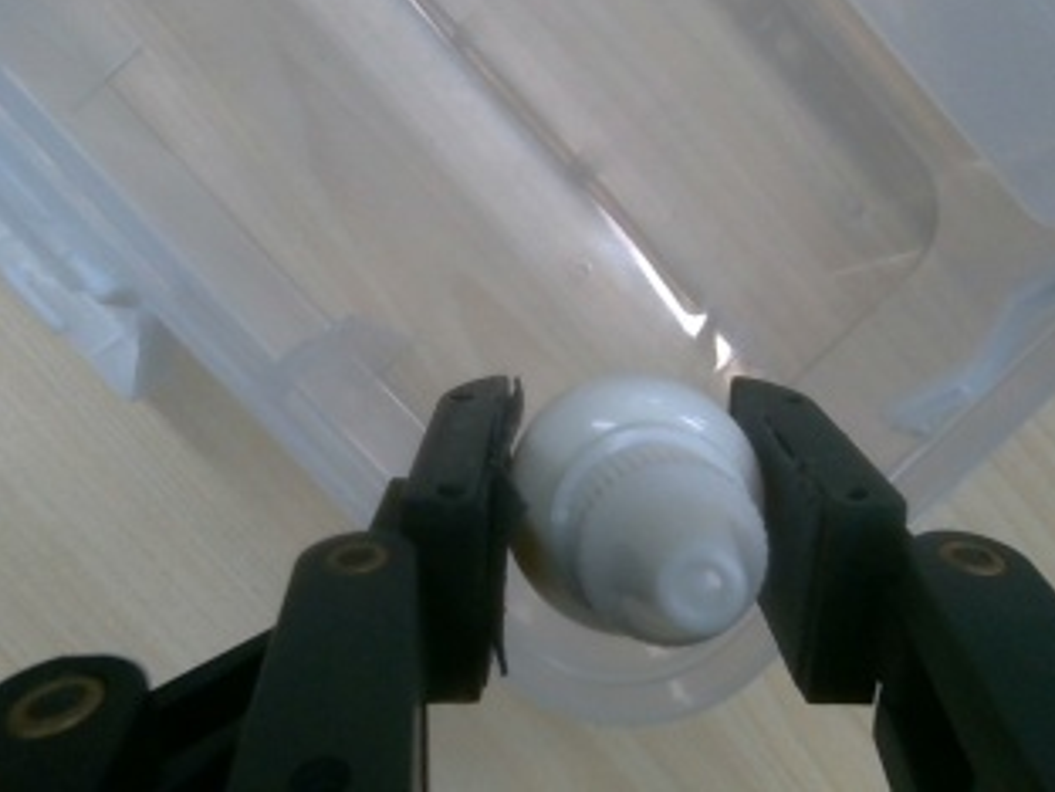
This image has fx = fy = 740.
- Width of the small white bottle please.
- Approx. 2.5 cm.
